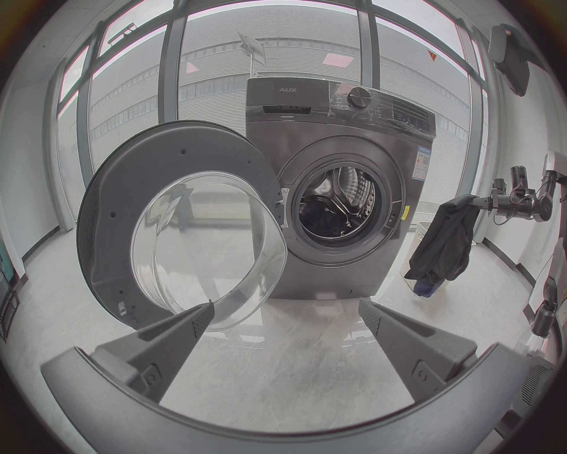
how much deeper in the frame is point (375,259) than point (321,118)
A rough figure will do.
The gap is 22 centimetres.

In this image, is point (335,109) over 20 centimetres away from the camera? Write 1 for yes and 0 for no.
1

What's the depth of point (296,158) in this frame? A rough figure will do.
It's about 40 centimetres away.

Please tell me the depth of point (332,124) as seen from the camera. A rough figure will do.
Estimated at 34 centimetres.

